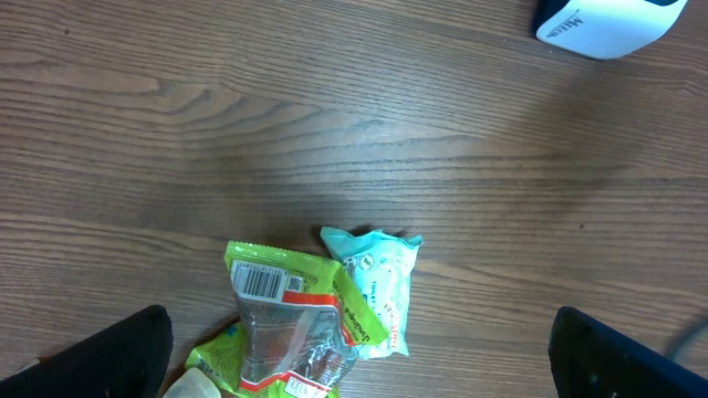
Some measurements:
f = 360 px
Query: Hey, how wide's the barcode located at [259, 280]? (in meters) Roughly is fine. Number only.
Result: 0.02
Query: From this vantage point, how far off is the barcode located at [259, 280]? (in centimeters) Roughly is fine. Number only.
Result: 24
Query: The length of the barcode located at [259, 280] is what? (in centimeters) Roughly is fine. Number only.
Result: 3
